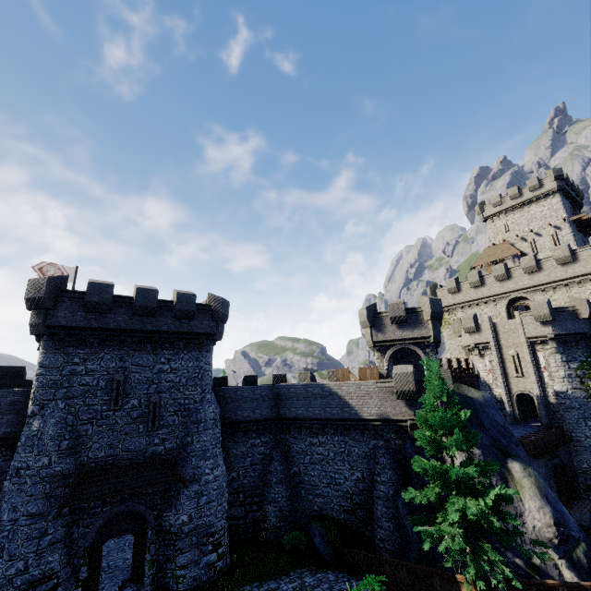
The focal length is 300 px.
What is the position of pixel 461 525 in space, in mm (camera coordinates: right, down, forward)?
(7568, 10520, 13492)

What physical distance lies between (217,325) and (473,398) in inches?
783

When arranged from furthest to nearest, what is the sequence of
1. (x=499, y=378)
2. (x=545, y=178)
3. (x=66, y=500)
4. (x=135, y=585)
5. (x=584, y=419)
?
1. (x=545, y=178)
2. (x=499, y=378)
3. (x=584, y=419)
4. (x=135, y=585)
5. (x=66, y=500)

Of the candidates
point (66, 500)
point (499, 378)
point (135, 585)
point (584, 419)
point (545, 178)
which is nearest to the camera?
point (66, 500)

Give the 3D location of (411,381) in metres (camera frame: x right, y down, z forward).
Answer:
(7.81, 5.82, 19.91)

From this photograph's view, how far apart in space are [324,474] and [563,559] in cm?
1349

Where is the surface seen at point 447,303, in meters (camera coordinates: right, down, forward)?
(21.27, 1.10, 41.38)

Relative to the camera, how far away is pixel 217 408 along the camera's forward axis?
21016 millimetres

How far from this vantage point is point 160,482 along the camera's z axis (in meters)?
17.3

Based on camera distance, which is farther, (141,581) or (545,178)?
(545,178)

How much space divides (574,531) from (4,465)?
32.0 metres

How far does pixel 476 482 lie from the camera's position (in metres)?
15.7

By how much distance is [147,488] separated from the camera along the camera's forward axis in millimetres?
16781

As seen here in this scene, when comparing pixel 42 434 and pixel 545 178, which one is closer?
pixel 42 434

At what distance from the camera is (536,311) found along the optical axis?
29.1 metres

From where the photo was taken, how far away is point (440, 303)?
2481cm

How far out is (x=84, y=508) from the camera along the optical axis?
15.8 m

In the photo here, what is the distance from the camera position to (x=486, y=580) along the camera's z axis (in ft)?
39.8

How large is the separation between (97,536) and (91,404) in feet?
23.9

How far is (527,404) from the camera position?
32.7 meters

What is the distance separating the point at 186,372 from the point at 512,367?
32192mm

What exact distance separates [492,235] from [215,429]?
51.7 m

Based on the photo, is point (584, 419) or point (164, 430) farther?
point (584, 419)
